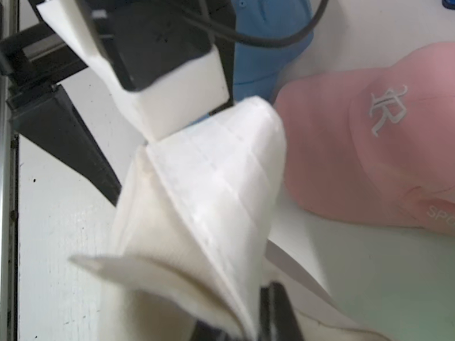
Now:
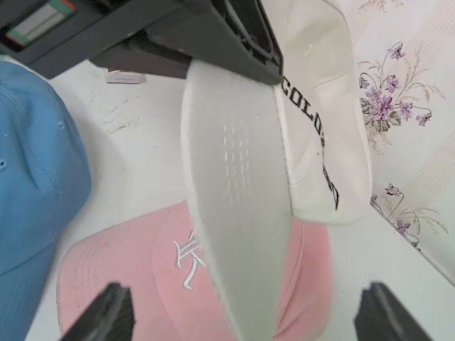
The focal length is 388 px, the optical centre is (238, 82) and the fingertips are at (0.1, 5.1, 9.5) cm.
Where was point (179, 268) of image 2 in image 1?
[370, 116]
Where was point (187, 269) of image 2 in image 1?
[377, 118]
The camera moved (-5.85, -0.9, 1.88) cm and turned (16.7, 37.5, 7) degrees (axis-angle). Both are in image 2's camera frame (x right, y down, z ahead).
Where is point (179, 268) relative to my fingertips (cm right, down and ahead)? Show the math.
In image 1: (370, 116)
Lens distortion: small
Corrected for the turn = (370, 116) rotated by (-16.7, -37.5, -7) degrees = (117, 239)
Disparity in x = 117 - 179 = -62 px
Pixels from centre = 117 - 238 = -121 px
Depth = (focal length × move right - pixels from centre × move ahead) / disparity = (388 × (-5.85) - (-121) × 1.88) / (-62) = (-2269.8 - (-227.48)) / (-62) = -2042.32 / (-62) = 32.9 cm
Right of the camera ≈ -5.0 cm
Down from the camera ≈ 14.8 cm
From the fingertips = (right, down, depth) - fingertips = (-5.0, 14.8, 32.9) - (0.1, 5.1, 9.5) = (-5.1, 9.7, 23.4) cm
Between the fingers? no
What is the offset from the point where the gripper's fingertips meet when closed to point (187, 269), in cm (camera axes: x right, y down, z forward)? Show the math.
In image 1: (377, 118)
Lens distortion: small
Corrected for the turn = (377, 118) rotated by (-16.7, -37.5, -7) degrees = (124, 239)
Disparity in x = 124 - 187 = -63 px
Pixels from centre = 124 - 238 = -114 px
Depth = (focal length × move right - pixels from centre × move ahead) / disparity = (388 × (-5.85) - (-114) × 1.88) / (-63) = (-2269.8 - (-214.32)) / (-63) = -2055.48 / (-63) = 32.6 cm
Right of the camera ≈ -4.3 cm
Down from the camera ≈ 14.7 cm
From the fingertips = (right, down, depth) - fingertips = (-4.3, 14.7, 32.6) - (0.1, 5.1, 9.5) = (-4.4, 9.6, 23.1) cm
Between the fingers? no
